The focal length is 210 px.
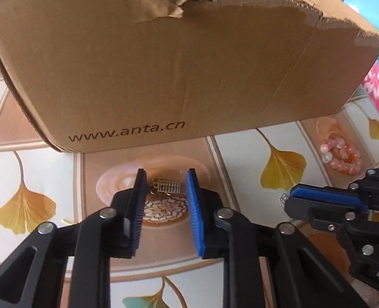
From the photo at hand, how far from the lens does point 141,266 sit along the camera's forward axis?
10.5 cm

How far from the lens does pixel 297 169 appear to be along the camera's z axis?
153mm

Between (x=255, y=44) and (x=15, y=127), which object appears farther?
(x=15, y=127)

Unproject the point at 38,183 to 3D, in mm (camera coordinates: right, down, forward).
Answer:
(-105, 25, 115)

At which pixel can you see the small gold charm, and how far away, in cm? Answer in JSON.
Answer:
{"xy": [167, 186], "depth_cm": 13.2}

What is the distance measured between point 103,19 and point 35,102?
0.06 metres

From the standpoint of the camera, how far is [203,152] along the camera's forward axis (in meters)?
0.15

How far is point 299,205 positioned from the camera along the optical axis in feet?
0.39

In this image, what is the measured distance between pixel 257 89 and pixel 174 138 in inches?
2.59

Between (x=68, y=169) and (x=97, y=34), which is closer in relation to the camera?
(x=97, y=34)

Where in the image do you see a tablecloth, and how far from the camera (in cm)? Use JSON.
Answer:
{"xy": [249, 153], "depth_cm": 15.4}

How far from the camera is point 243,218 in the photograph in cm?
8.1

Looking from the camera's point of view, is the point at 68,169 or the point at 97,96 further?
the point at 68,169

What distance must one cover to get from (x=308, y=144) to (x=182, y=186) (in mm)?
123

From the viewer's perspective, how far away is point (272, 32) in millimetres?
78

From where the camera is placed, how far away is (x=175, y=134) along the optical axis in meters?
0.14

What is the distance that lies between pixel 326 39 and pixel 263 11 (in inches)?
2.26

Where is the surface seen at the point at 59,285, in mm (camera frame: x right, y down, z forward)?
(-44, 50, 52)

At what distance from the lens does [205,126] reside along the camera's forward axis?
0.14m
